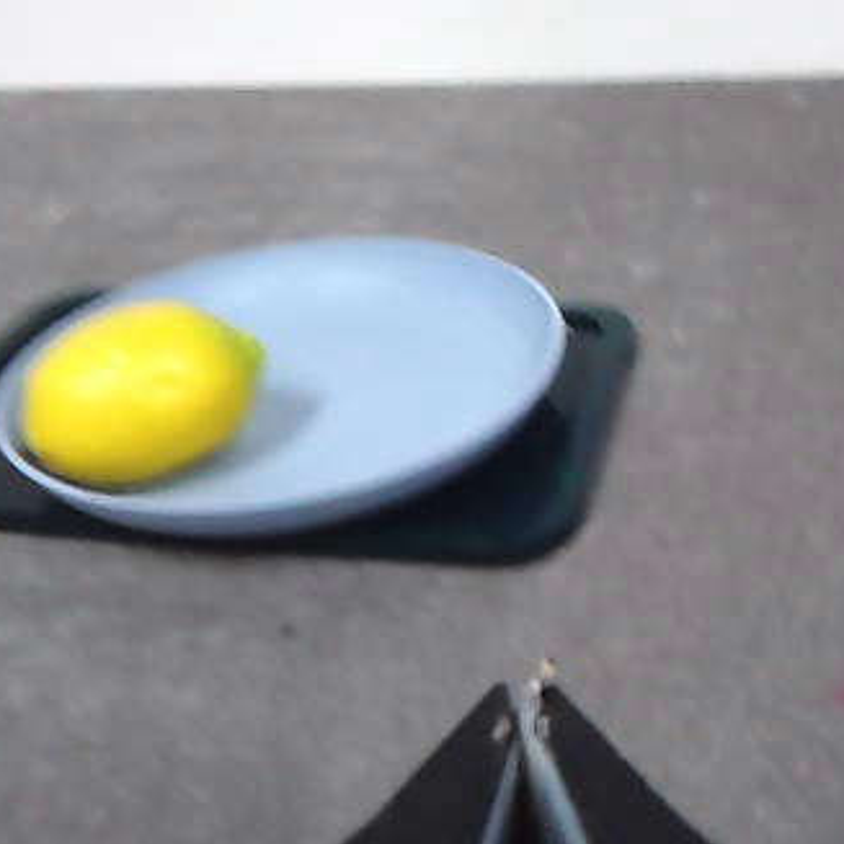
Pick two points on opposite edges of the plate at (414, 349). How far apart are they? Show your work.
Physical size: about 19.3 cm
Opposite edges: (6, 454), (560, 321)
Size in the image = sqrt((560 - 6)^2 + (454 - 321)^2) = 570 px
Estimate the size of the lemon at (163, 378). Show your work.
Physical size: about 7.9 cm
Opposite edges: (27, 447), (251, 335)
Size in the image = sqrt((251 - 27)^2 + (447 - 335)^2) = 250 px
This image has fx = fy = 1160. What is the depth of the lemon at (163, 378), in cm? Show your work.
Distance from the camera = focal length * physical size / size in the image = 1160 * 7.9 / 250 = 36.7 cm
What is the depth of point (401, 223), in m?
0.59
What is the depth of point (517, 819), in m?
0.11
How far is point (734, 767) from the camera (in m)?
0.29
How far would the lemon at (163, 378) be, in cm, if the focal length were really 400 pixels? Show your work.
Distance from the camera = focal length * physical size / size in the image = 400 * 7.9 / 250 = 12.6 cm
